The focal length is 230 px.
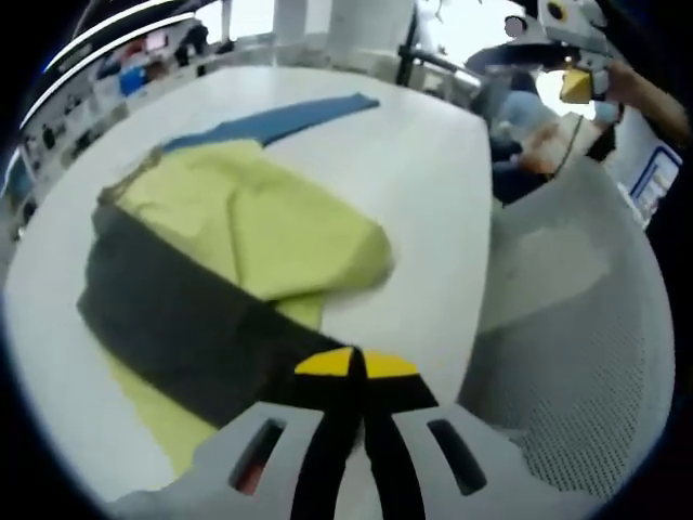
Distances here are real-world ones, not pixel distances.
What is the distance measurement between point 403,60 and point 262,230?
36.86 inches

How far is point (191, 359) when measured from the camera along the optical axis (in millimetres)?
117

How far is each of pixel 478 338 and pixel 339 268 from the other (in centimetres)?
14.2

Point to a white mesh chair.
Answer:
(574, 358)

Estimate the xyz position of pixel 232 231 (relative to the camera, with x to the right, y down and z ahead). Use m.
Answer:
(-0.112, -0.020, 0.189)

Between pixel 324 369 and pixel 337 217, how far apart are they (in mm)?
128

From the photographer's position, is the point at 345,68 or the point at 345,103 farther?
the point at 345,68

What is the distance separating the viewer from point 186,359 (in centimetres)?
11.7

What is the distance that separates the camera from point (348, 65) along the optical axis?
10.753 feet

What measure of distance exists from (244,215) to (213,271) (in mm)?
65

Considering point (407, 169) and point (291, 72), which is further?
point (291, 72)

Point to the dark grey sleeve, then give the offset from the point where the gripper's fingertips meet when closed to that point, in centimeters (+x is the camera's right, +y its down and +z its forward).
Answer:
(184, 325), offset (-12.3, 0.3, 0.6)

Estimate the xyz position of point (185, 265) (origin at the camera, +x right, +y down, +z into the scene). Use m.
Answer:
(-0.145, 0.011, 0.159)

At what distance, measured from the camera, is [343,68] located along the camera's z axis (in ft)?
11.11

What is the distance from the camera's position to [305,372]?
84mm

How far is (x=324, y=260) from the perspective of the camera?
0.17 metres

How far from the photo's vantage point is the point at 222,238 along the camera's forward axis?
0.18 m

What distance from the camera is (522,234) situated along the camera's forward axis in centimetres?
21.9

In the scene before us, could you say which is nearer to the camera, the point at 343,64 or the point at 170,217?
the point at 170,217
